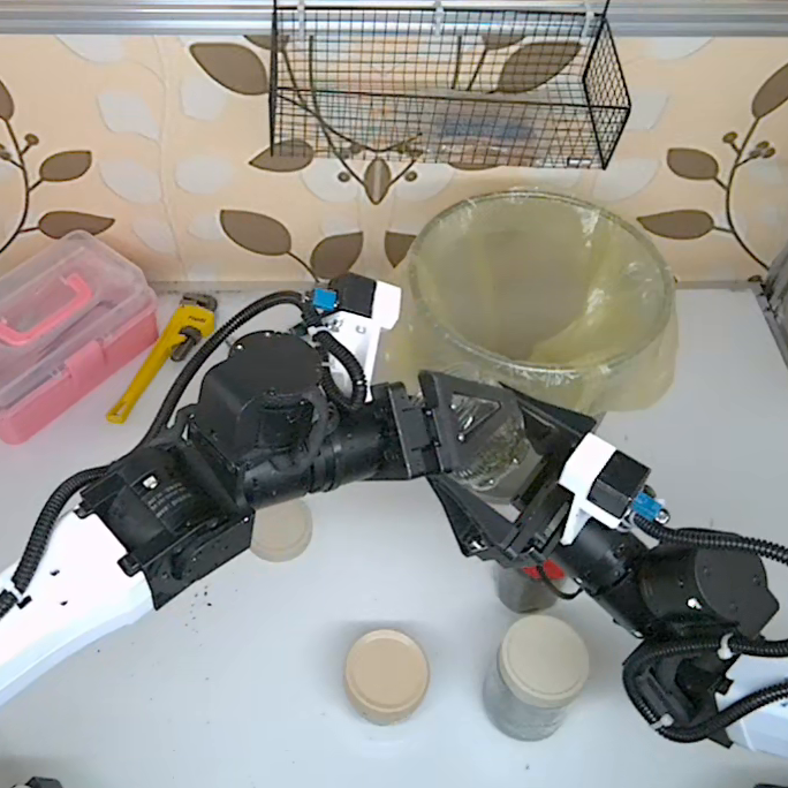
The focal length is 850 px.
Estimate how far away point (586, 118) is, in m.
0.944
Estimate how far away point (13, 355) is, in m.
1.007
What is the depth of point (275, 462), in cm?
53.9
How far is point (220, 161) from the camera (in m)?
1.099
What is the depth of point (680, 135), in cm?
109.0
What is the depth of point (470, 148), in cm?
87.8
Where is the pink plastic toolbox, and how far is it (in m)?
(23, 350), 1.014 m
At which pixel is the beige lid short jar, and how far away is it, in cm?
(386, 674), 81.3 cm
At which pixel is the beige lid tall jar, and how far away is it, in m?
(542, 661), 0.760 m
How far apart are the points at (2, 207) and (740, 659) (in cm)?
102.2
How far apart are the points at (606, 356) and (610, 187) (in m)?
0.432
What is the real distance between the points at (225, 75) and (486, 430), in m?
0.618
